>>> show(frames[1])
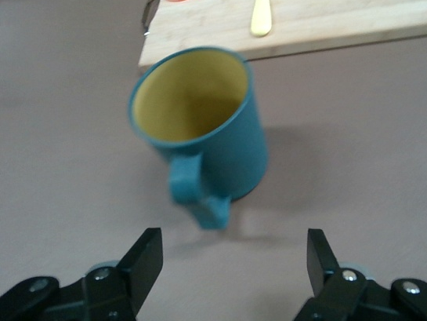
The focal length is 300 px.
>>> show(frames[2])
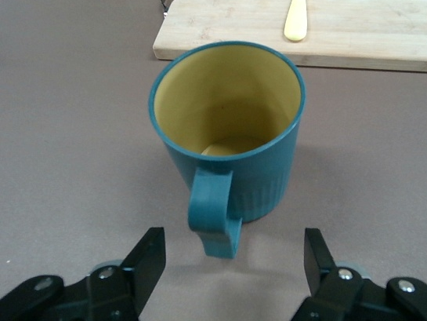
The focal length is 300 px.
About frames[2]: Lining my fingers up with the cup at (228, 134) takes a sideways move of 10 mm left.
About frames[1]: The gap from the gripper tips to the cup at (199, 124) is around 137 mm.
